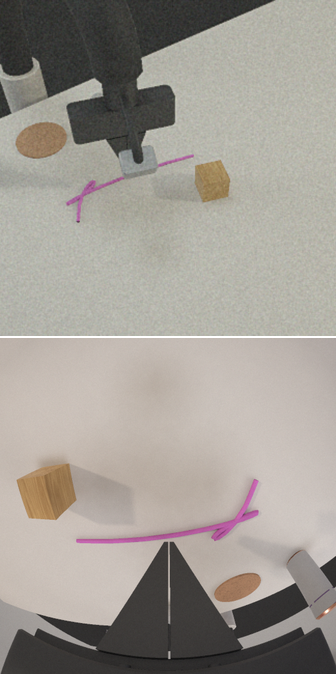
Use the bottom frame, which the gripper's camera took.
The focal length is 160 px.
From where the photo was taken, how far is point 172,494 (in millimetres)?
165

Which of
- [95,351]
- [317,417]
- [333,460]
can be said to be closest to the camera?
[95,351]

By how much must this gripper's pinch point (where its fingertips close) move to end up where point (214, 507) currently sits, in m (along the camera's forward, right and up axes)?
(0.049, 0.052, 0.031)

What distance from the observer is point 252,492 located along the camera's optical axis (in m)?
0.157

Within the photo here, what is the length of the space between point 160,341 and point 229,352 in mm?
69

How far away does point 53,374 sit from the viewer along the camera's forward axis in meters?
0.095

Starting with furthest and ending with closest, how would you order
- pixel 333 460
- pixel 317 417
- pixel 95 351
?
pixel 333 460
pixel 317 417
pixel 95 351

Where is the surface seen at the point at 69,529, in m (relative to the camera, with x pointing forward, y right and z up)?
(0.187, -0.136, -0.033)

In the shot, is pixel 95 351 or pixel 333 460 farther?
pixel 333 460

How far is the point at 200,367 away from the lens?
0.342 feet

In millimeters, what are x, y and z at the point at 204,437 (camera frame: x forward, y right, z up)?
(138, 35, 66)

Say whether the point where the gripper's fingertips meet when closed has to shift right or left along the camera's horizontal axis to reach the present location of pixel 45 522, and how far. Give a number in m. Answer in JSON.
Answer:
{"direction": "left", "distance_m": 0.183}

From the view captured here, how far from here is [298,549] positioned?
21.5 centimetres

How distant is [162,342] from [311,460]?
0.225 meters

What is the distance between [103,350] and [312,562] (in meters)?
0.417

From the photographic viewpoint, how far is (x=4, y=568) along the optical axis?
0.881ft

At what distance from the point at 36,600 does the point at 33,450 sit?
529mm

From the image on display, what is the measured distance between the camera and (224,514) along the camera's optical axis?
177 millimetres

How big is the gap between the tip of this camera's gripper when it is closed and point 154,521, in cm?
6.1

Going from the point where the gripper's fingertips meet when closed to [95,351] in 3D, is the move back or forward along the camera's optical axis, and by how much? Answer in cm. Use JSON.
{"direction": "back", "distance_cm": 3.3}

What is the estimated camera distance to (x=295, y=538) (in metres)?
0.202

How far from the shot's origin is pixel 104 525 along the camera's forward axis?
0.183 m

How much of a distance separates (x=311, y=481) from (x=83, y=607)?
0.535 m

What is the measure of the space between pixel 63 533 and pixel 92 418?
161 millimetres

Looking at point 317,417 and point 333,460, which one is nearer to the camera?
point 317,417

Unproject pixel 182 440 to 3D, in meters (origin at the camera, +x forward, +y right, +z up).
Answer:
(0.139, 0.014, 0.062)
